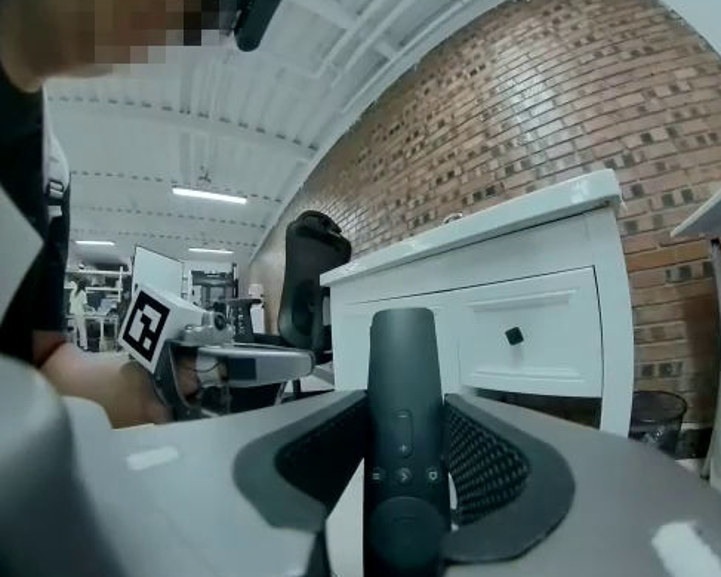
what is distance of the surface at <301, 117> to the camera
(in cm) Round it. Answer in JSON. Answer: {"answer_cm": 224}
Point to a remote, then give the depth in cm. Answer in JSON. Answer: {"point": [403, 478], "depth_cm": 8}
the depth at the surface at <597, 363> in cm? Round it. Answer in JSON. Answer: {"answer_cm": 22}
